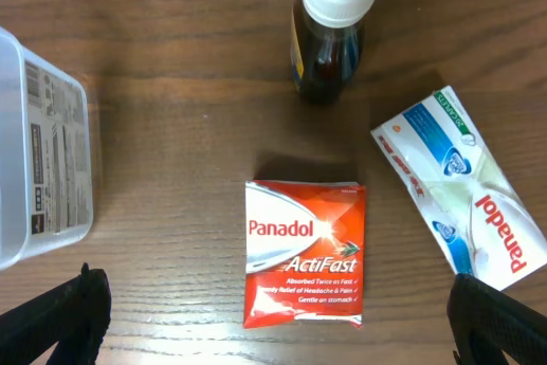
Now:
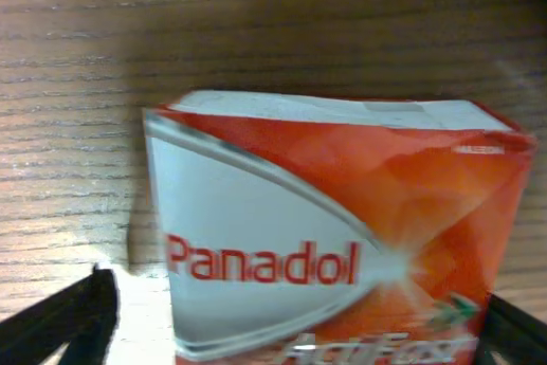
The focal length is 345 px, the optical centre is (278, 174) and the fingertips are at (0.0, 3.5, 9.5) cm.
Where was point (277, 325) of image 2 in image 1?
[286, 253]
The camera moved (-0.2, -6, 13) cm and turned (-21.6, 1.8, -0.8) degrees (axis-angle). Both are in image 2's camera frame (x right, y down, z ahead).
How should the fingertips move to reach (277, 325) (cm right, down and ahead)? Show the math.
In image 1: (286, 253)
Lens distortion: small
Without the rotation = (286, 253) rotated by (21.6, -1.8, 0.8) degrees = (275, 121)
Parallax in y = 121 - 325 = -204 px
Pixels from centre = 121 - 174 = -53 px
Depth = (focal length × move down - pixels from centre × move ahead) / parallax = (345 × (-6) - (-53) × 13) / (-204) = (-2070 - (-689)) / (-204) = -1381 / (-204) = 6.8 cm
Right of the camera = (x - centre x) × depth / focal length = (277 - 278) × 6.8 / 345 = 0.0 cm
Down from the camera = (y - centre y) × depth / focal length = (325 - 174) × 6.8 / 345 = 3.0 cm
Offset = (right, down, depth) - fingertips = (0.0, 3.0, 6.8) - (0.0, 3.5, 9.5) = (0.0, -0.5, -2.7) cm
Between the fingers? maybe
